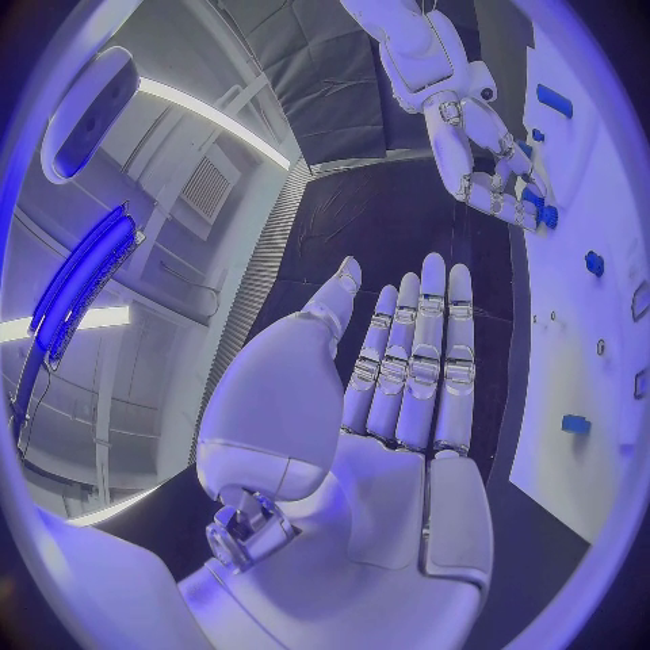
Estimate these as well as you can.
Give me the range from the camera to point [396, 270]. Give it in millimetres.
Approximately 792 millimetres.
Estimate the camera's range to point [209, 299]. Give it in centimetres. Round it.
It's 160 centimetres away.
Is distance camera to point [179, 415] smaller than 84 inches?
Yes
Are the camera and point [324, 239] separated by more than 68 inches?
No
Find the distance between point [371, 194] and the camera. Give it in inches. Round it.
That's 38 inches.
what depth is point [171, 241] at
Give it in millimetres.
Maybe 1368 millimetres.
